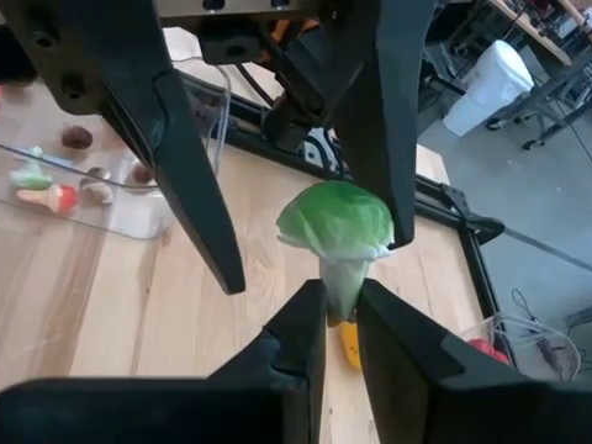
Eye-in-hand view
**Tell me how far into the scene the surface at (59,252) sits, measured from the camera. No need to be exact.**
Approx. 34 centimetres

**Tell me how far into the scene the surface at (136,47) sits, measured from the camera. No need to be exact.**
Approx. 9 centimetres

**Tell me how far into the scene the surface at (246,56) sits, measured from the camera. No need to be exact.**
Approx. 14 centimetres

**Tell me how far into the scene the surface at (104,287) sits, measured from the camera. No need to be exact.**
Approx. 34 centimetres

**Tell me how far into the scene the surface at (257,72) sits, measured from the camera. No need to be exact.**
Approx. 61 centimetres

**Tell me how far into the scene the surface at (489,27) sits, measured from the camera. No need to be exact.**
Approx. 336 centimetres

